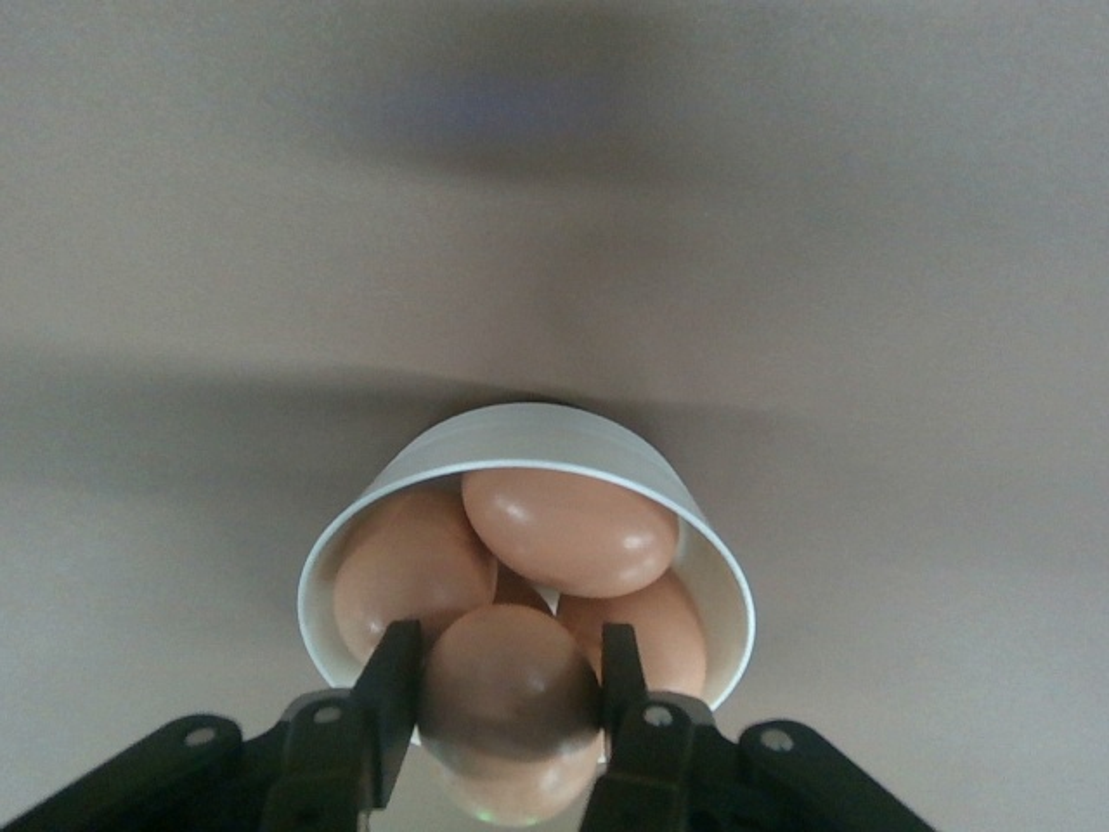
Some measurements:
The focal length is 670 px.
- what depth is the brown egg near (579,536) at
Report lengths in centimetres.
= 15.9
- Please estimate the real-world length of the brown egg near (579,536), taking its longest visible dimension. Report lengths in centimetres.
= 5.3
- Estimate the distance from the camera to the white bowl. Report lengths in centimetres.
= 16.1
